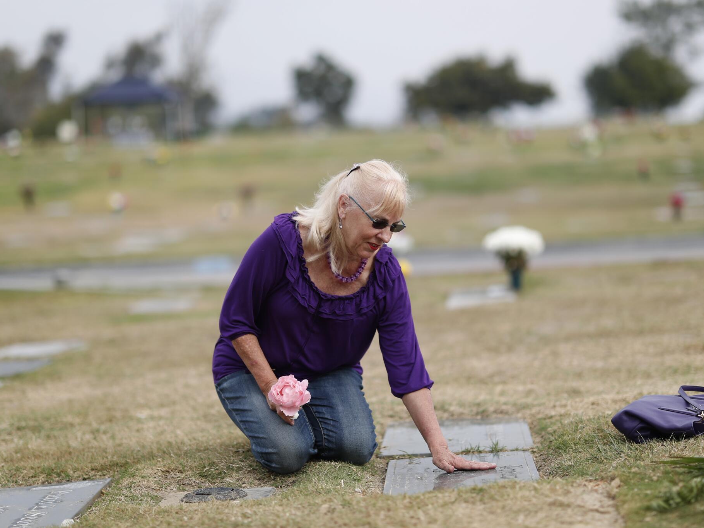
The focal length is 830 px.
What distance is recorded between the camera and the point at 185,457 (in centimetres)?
422

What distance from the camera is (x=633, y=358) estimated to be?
5.87 meters

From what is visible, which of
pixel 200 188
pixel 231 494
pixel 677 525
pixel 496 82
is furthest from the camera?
pixel 496 82

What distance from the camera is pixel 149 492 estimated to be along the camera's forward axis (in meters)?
3.76

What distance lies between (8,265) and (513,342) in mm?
13285

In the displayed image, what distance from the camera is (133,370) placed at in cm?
719

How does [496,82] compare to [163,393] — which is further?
[496,82]

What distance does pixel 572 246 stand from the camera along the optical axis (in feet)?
54.0

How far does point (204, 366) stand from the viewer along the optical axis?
23.8 ft

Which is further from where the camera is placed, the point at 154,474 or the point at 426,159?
the point at 426,159

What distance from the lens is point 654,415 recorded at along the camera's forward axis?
3.65m

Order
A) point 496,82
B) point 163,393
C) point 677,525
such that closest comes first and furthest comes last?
point 677,525, point 163,393, point 496,82

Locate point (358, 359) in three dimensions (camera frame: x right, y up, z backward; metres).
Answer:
(0.03, -0.49, -4.26)

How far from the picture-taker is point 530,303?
9.48 m

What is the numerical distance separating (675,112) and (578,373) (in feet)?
191

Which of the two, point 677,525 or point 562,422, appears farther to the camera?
point 562,422

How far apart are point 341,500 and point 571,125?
48.9 m

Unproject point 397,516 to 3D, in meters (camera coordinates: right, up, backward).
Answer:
(0.17, -0.93, -3.04)

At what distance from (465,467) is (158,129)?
4925 cm

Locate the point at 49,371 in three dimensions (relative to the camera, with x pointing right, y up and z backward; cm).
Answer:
(-264, -94, -722)

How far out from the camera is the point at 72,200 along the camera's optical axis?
31173 mm

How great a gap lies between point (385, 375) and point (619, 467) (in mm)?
3206

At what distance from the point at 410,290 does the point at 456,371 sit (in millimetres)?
5789
